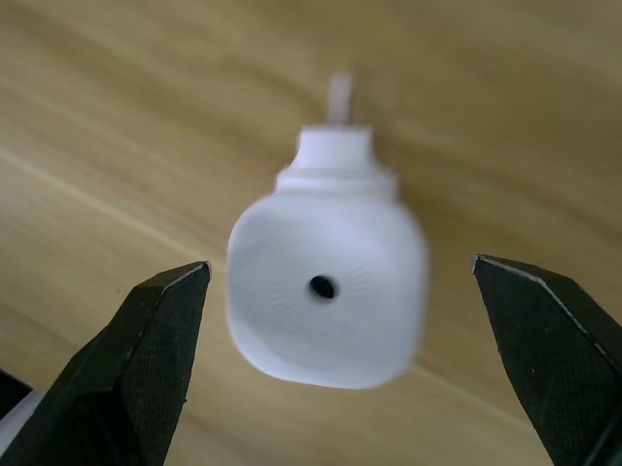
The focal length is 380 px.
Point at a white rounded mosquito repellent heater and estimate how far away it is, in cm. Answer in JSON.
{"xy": [326, 292], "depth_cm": 9.3}
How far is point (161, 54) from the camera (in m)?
0.115
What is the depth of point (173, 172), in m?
0.122
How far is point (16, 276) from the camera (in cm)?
14.0
